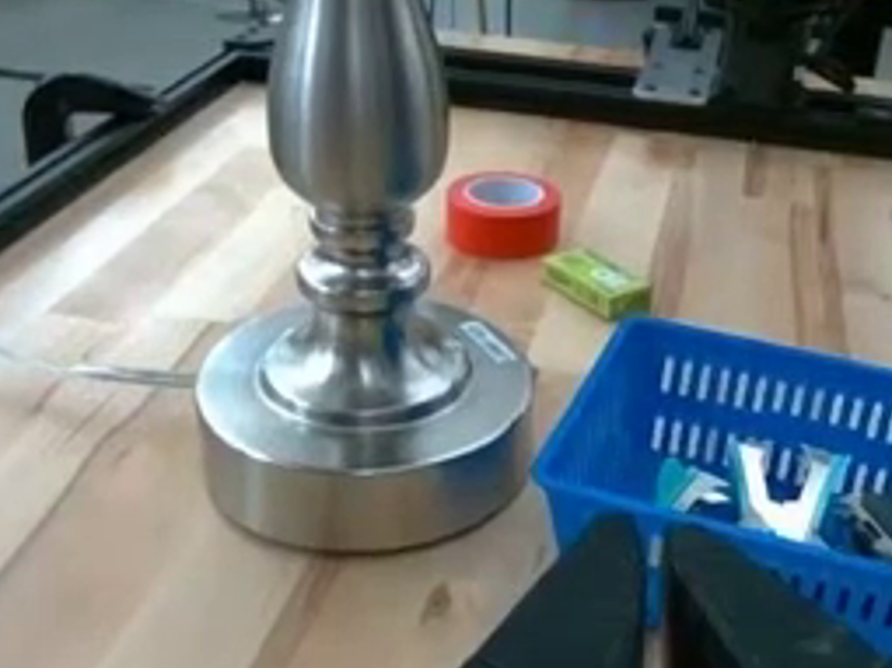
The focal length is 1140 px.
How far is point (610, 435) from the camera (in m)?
0.408
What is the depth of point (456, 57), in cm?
85.8
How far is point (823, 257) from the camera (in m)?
0.624
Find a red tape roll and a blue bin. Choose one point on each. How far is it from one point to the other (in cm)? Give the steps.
Red tape roll: at (505, 204), depth ~ 60.5 cm
Blue bin: at (690, 389), depth ~ 43.0 cm
Gap across the image ~ 12.3 cm
Depth gap = 60.5 - 43.0 = 17.5 cm
Straight-line distance = sqrt(gap across the image**2 + depth gap**2) = sqrt(12.3**2 + 17.5**2) = 21.4 cm
